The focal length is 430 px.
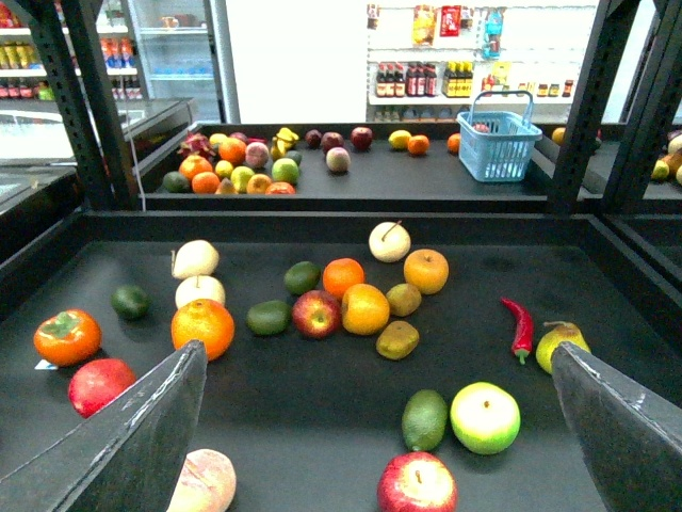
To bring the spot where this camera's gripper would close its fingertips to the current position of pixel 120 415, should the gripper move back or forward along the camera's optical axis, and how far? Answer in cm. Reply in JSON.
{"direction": "back", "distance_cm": 2.7}

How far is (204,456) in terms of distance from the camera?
0.479 meters

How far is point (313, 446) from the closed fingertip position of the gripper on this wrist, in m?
0.504

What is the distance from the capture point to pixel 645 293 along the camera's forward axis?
2.553 feet

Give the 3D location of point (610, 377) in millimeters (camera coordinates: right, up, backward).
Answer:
(53, -23, -83)

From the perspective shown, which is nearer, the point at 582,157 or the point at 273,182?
the point at 582,157

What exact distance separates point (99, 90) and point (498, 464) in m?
0.999

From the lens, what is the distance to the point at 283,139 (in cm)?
160.2

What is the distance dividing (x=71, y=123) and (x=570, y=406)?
1055 mm

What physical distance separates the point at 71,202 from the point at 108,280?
27.4 cm

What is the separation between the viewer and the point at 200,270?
85.8 centimetres

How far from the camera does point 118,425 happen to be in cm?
7.1

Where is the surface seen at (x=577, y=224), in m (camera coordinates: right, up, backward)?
(0.550, 0.085, -0.983)

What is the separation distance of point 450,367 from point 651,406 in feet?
2.025

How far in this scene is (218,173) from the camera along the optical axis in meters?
1.359

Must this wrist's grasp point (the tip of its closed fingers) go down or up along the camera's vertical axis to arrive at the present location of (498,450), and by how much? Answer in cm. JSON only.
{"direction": "down", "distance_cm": 21.2}

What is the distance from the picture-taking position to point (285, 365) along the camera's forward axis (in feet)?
2.214

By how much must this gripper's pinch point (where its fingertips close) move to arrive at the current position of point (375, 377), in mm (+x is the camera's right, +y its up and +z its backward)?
(45, -155, -548)

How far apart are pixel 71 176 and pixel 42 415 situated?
642 millimetres

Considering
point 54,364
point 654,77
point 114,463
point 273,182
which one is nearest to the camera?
point 114,463

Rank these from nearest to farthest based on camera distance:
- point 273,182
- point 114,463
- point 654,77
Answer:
point 114,463
point 654,77
point 273,182

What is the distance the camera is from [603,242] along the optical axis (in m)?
0.906

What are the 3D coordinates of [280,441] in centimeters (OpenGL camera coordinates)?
(-8.0, -23.9, -56.1)

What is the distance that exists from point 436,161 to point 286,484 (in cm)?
126.6

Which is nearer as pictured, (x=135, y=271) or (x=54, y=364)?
(x=54, y=364)

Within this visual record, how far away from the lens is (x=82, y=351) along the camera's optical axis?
65.8cm

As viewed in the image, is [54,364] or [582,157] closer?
[54,364]
